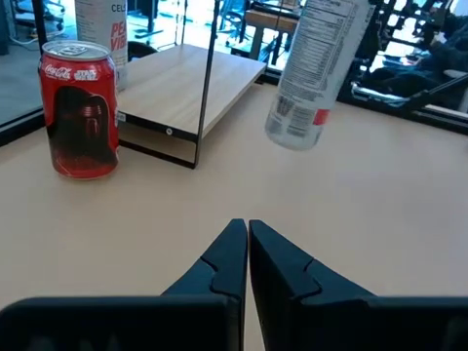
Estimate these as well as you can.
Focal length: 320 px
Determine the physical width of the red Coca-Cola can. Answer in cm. 6.0 centimetres
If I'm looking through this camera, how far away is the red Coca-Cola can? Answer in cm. 27.0 centimetres
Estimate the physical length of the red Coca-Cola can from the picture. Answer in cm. 12.7 centimetres
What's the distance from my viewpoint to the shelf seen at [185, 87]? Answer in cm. 47.3 centimetres
